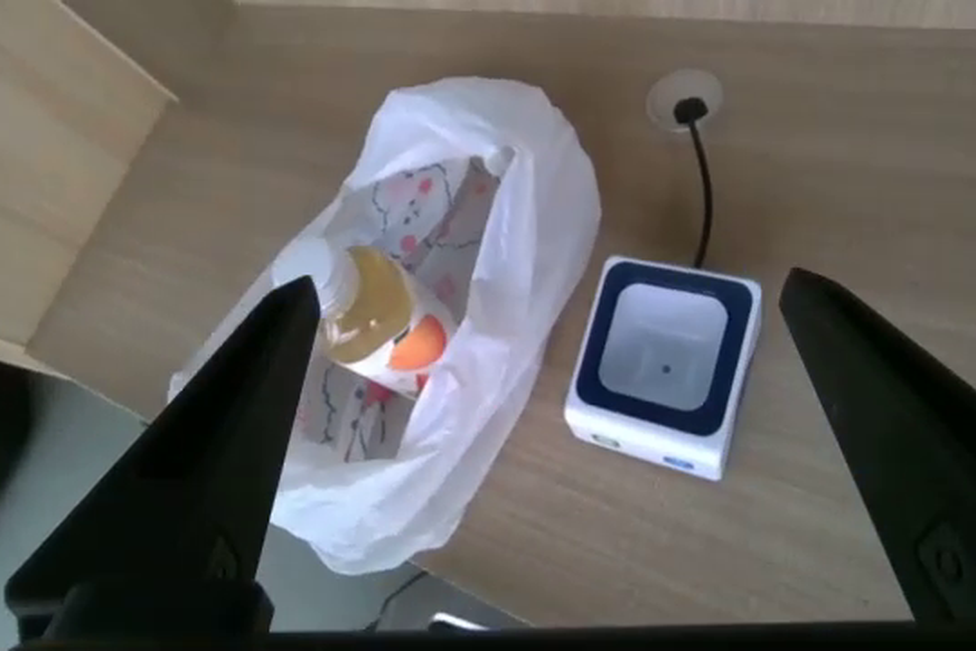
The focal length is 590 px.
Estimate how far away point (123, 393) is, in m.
0.555
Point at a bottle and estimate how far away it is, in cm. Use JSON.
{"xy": [385, 322], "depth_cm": 31.7}
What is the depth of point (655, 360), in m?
0.338
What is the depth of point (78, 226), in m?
0.643
